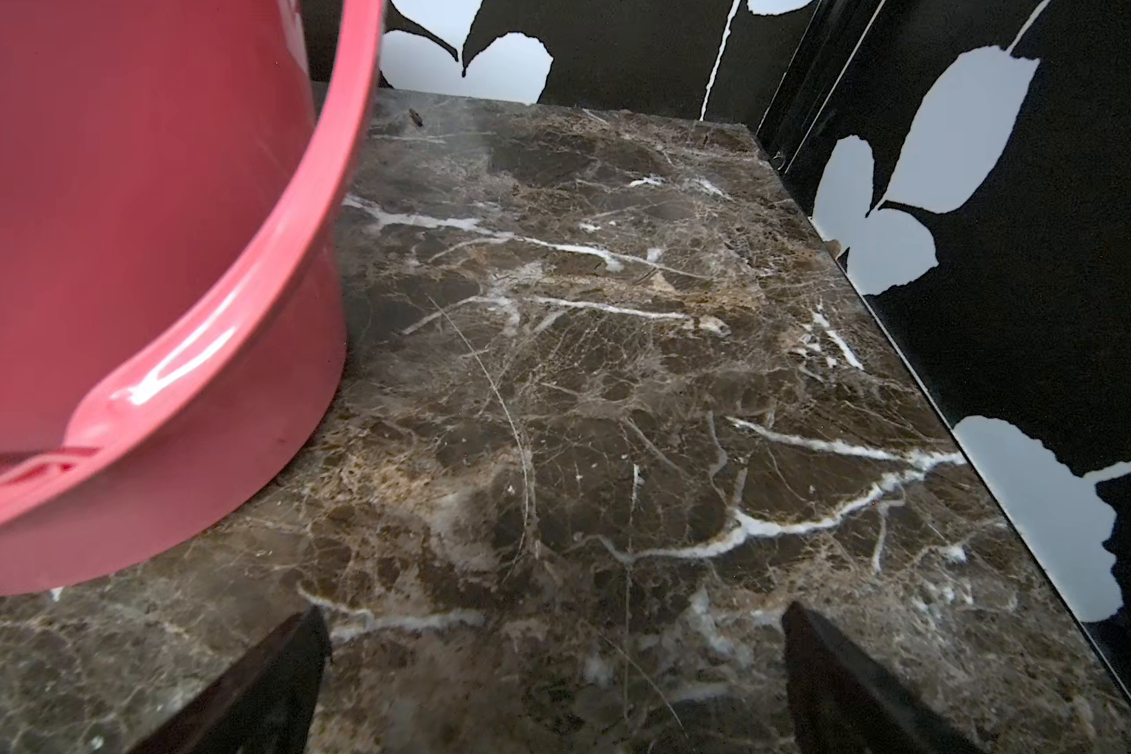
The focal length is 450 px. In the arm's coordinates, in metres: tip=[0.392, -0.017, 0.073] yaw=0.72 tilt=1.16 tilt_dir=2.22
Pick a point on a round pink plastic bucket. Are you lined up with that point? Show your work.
Round pink plastic bucket: pixel (182, 410)
Spot straight below the gripper: (519, 682)
Gap right in the picture ≈ -0.070 m
Gap up in the picture ≈ 0.024 m
Picture right, in the arm's axes = (cos(yaw), sin(yaw)) = (cos(0.72), sin(0.72)) = (0.752, 0.659)
Picture up, in the arm's axes = (-sin(yaw), cos(yaw)) = (-0.659, 0.752)
Move = gap right · picture right + gap up · picture up = -0.070 · (0.752, 0.659) + 0.024 · (-0.659, 0.752) = (-0.068, -0.028) m
Goal = tip + move = (0.392, -0.017) + (-0.068, -0.028) = (0.324, -0.045) m
Length of the move = √((-0.068)² + (-0.028)²) = 0.074 m
Lined up (within 0.02 m)? 0.074 ≥ 0.02, so no
